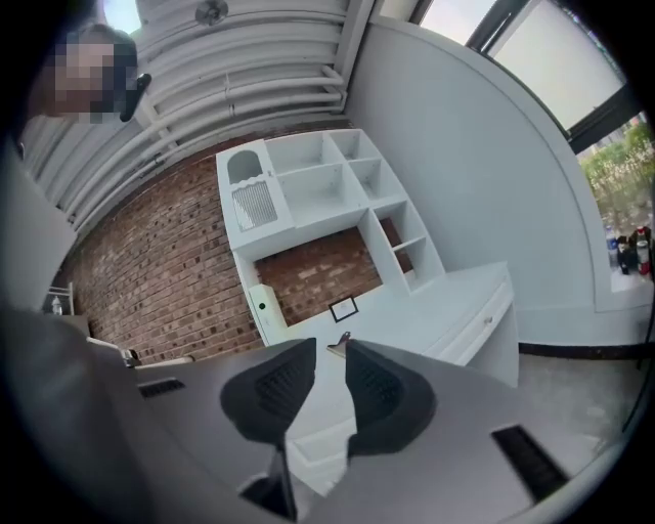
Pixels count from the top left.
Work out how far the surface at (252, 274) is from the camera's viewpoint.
Roughly 74.8 centimetres
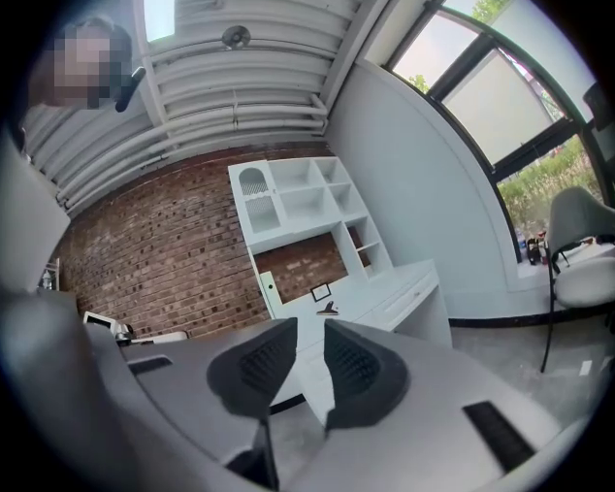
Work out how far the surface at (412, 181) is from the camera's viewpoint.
Roughly 96.1 centimetres
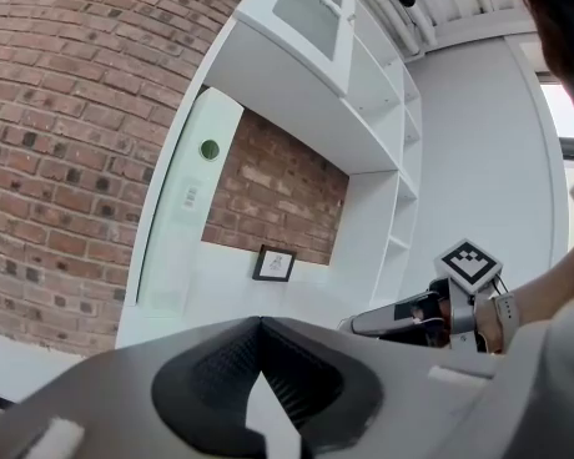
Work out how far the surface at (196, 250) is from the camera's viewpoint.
Roughly 23.1 centimetres
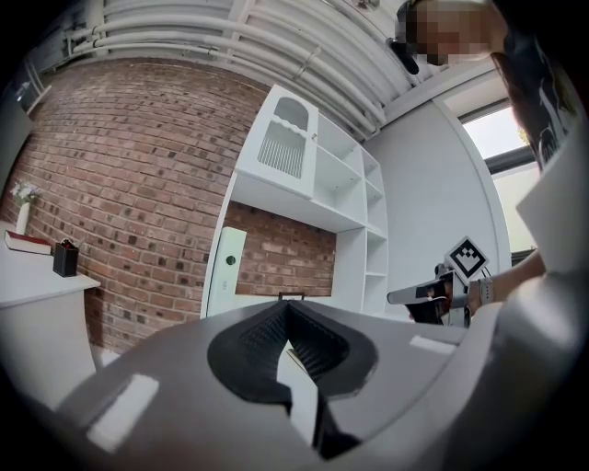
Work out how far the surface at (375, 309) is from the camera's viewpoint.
Roughly 76.4 centimetres
